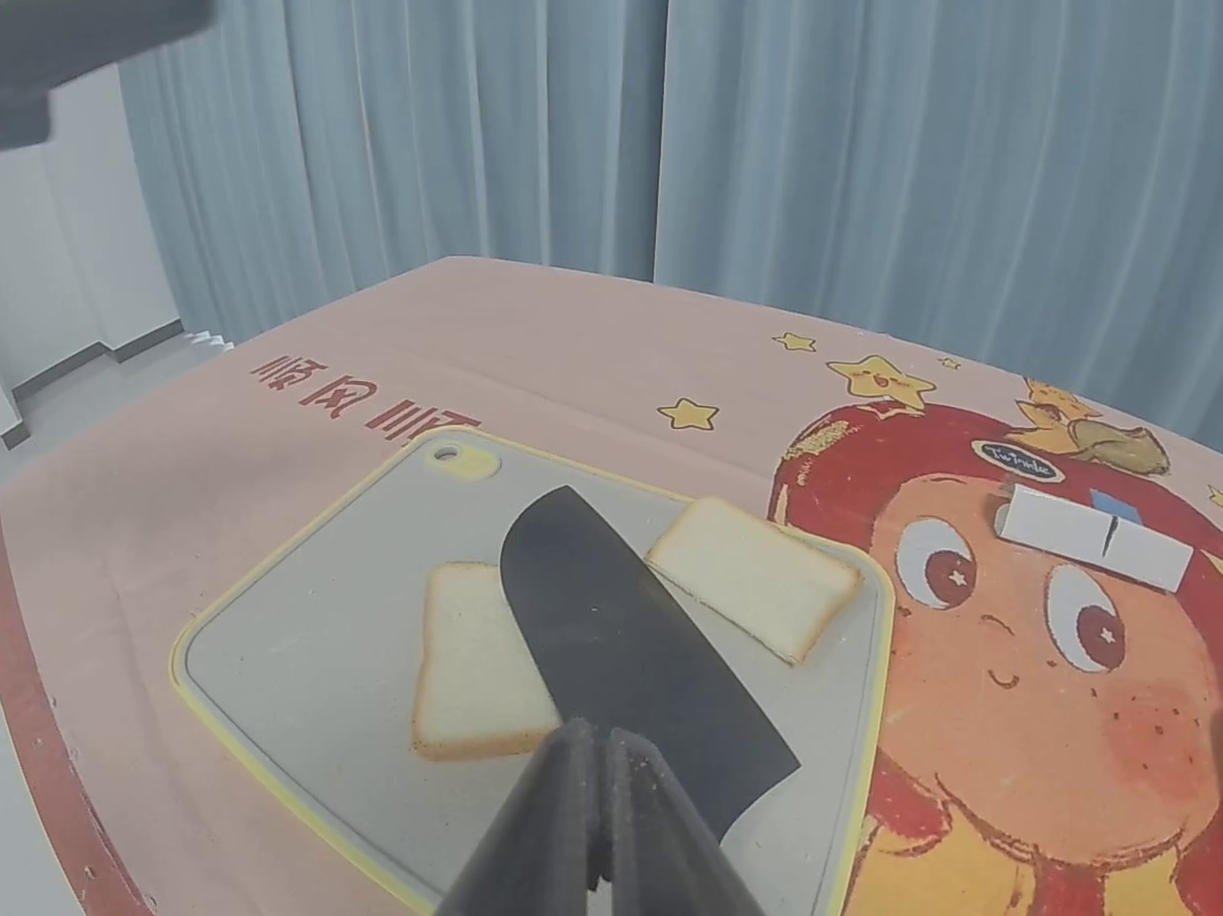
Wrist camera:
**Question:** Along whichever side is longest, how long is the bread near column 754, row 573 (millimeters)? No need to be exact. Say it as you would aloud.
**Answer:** Seventy-seven millimetres

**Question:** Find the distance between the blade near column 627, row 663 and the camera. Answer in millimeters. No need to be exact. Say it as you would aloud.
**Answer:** One hundred seventy-three millimetres

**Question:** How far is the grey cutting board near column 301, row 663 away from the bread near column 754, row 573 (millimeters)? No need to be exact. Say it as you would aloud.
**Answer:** One hundred eighty-four millimetres

